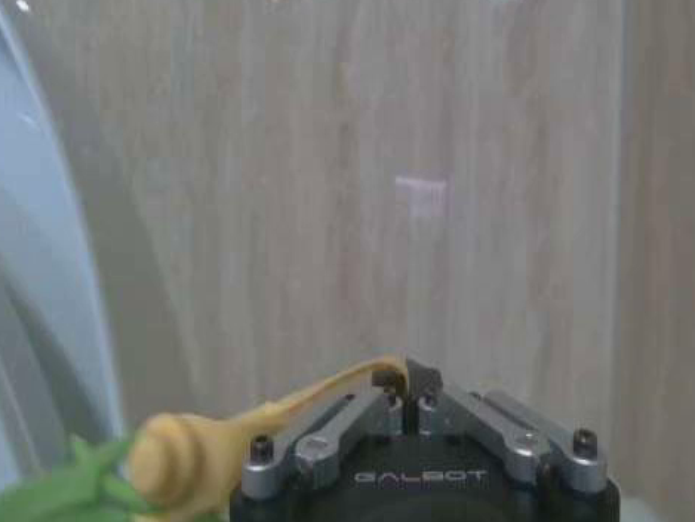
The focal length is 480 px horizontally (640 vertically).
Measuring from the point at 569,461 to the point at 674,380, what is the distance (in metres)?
0.354

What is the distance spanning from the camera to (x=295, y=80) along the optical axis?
540 mm

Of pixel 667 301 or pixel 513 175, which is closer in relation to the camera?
pixel 667 301

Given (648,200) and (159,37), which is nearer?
(648,200)

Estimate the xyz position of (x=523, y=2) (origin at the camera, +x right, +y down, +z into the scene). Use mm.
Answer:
(197, -217, 515)

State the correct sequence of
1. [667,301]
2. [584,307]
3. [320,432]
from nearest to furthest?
[320,432], [667,301], [584,307]

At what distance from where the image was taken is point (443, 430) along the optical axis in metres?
0.157

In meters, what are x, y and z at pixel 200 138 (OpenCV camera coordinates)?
(-0.165, -0.104, 0.553)

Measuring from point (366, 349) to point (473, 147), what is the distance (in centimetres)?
20.9

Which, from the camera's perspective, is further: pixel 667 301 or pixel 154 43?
pixel 154 43

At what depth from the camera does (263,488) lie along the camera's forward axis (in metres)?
0.125

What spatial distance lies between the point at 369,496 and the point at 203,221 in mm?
471

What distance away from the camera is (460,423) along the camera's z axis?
15.4cm

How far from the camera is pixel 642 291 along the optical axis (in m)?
0.454

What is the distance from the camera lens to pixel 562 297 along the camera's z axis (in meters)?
0.521

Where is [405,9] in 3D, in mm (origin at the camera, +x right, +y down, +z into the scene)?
(64, -211, 527)

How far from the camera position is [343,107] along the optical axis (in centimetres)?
53.7

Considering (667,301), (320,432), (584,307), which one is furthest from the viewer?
(584,307)

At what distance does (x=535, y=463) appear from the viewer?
0.415 ft

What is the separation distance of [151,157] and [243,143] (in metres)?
0.105

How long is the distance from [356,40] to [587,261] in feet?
1.043

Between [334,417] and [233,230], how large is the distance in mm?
431

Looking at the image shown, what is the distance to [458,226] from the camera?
20.90 inches
